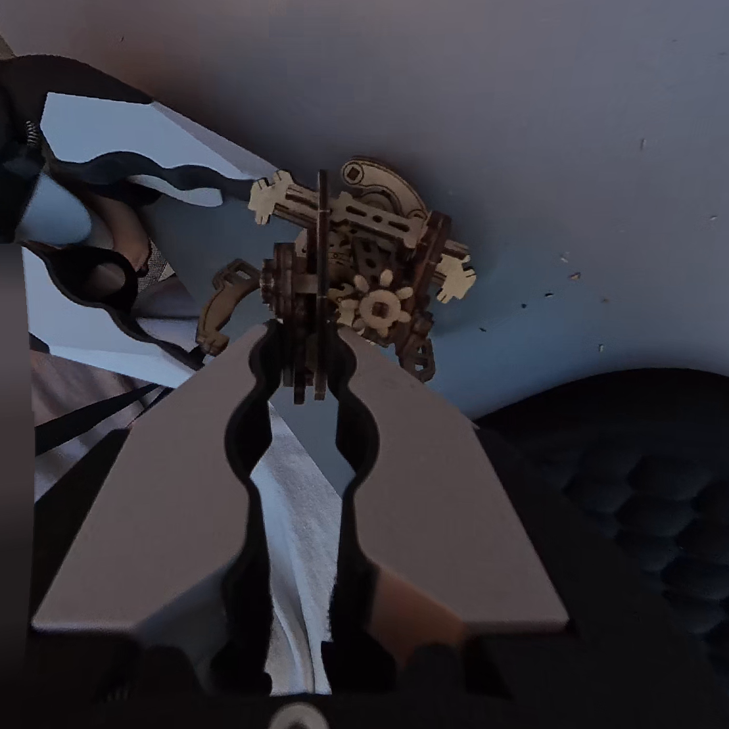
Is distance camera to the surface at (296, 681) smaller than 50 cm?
Yes
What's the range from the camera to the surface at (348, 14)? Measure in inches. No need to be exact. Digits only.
7
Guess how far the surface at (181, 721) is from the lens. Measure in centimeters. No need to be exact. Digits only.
5
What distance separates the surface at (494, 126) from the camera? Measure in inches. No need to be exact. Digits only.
6
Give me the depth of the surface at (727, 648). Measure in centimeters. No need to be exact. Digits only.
17
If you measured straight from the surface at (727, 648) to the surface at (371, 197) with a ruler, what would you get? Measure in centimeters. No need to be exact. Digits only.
17
